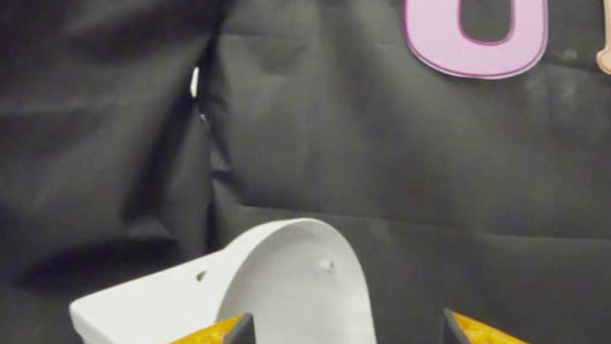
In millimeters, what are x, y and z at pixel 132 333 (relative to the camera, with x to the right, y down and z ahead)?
(-150, 151, 267)

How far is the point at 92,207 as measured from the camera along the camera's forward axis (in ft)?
1.40

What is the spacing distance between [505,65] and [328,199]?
436 mm

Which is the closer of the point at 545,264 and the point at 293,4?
the point at 545,264

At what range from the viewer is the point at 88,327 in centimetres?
27.7

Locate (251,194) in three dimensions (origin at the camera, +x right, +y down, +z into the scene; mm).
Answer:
(-103, 48, 711)

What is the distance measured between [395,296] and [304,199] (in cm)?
28.3

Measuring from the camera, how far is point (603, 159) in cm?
54.8

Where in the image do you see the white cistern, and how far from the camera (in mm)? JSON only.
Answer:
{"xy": [138, 316], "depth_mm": 294}

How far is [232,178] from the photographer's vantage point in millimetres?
706

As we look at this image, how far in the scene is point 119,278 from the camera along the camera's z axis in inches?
18.31

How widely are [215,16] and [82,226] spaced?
0.49 metres

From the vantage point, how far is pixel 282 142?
0.71 metres

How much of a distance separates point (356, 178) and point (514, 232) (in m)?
0.32

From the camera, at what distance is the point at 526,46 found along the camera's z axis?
566 mm

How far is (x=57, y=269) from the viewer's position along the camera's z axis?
0.38m

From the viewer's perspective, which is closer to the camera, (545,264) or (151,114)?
(151,114)
